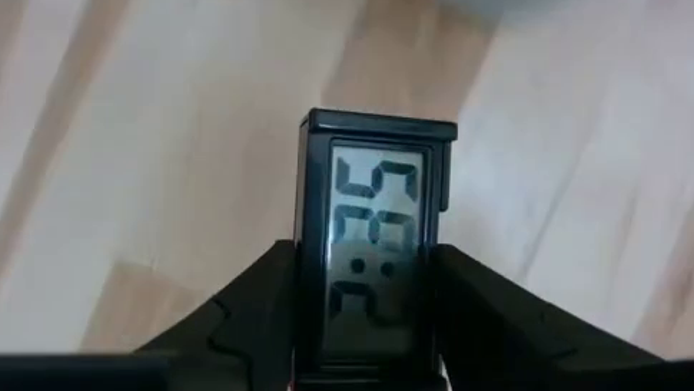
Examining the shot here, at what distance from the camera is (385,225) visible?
9.8 centimetres

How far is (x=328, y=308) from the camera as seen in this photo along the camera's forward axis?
0.095m

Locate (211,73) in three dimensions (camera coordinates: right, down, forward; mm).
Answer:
(-47, -42, 158)

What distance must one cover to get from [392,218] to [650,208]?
12.0 cm

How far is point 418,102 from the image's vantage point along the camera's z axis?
16.3 cm

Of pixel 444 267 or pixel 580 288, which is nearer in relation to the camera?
pixel 444 267

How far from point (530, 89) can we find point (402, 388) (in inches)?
4.54

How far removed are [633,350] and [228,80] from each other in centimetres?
13.7

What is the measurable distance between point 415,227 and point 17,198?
5.59 inches

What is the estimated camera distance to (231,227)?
161 mm

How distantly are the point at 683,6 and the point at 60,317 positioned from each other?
245mm

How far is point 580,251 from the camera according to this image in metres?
0.168

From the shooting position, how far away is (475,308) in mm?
80

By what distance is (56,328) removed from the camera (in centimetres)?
15.9

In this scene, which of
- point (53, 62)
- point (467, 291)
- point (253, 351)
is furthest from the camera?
point (53, 62)

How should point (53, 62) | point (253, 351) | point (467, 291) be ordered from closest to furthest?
1. point (253, 351)
2. point (467, 291)
3. point (53, 62)

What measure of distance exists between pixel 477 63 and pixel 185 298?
131 mm

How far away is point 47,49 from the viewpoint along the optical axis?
155 millimetres

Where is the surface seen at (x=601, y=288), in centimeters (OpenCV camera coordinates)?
(9.0, 3.3, 16.9)

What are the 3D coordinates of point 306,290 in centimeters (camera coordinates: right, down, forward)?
(-0.8, 1.9, 9.5)

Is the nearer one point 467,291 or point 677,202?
point 467,291

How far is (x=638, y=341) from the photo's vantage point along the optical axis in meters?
0.171

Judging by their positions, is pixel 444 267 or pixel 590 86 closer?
pixel 444 267
